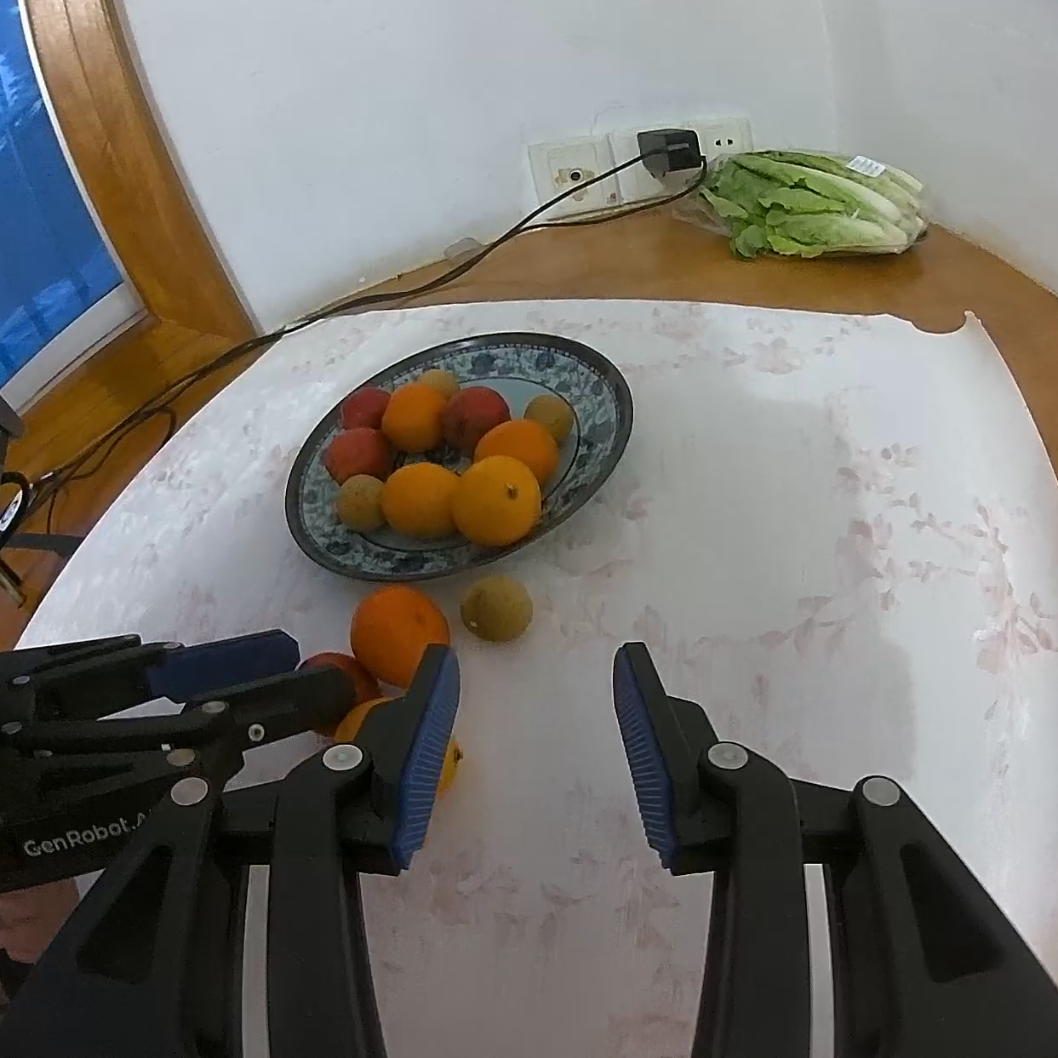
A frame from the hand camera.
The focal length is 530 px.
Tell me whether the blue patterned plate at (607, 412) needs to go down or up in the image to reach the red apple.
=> down
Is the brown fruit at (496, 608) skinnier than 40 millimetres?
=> yep
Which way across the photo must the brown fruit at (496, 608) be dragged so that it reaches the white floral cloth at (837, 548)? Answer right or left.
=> right
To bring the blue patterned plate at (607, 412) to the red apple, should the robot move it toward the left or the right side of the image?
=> left
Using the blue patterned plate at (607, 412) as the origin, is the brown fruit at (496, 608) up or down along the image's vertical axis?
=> down
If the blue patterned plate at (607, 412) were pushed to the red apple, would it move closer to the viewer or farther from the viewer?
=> closer
